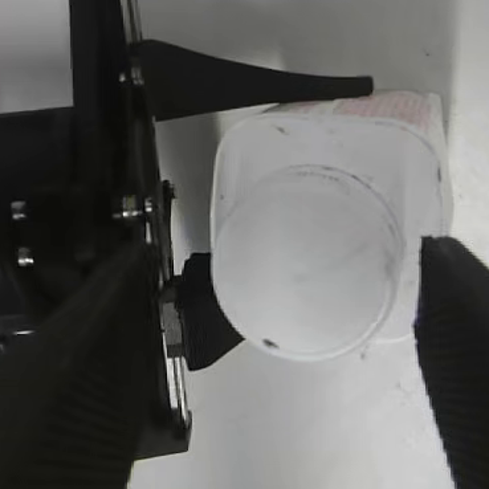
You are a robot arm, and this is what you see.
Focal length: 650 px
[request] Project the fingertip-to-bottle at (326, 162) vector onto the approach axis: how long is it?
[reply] 2.5 cm
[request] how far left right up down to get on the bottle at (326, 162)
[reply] right 0.8 cm, then up 1.4 cm
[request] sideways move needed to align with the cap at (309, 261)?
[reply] right 0.4 cm
